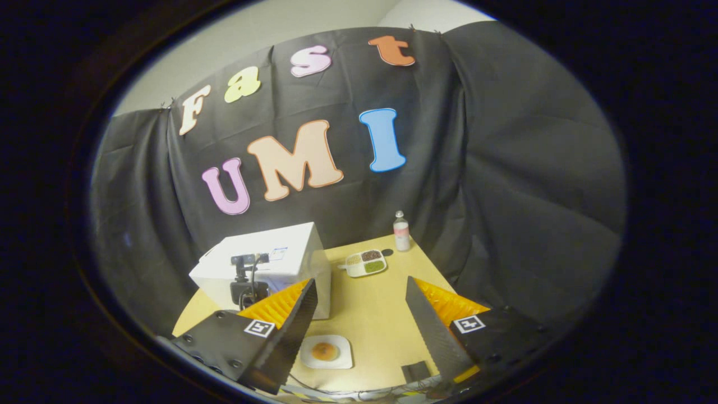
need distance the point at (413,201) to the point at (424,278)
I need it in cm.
Around 40.6 cm, point to point.
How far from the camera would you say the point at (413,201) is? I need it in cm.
Maybe 80.0 cm.
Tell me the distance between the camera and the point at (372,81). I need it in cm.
Its depth is about 60.8 cm.
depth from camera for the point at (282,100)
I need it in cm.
Roughly 60.7 cm.
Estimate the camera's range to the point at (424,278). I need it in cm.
It's roughly 53.0 cm from the lens.
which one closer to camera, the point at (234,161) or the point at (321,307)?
That would be the point at (321,307).
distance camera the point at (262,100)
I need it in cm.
It's roughly 59.0 cm from the lens.
